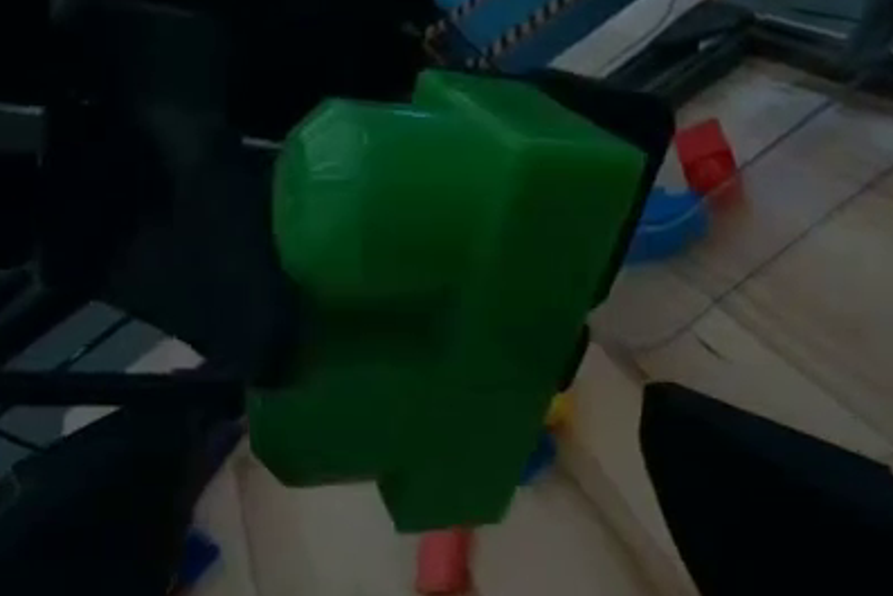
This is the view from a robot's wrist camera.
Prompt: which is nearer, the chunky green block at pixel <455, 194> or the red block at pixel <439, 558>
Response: chunky green block

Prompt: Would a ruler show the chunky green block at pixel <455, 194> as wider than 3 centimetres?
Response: yes

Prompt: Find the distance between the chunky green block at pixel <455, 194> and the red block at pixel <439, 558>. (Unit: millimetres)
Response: 359

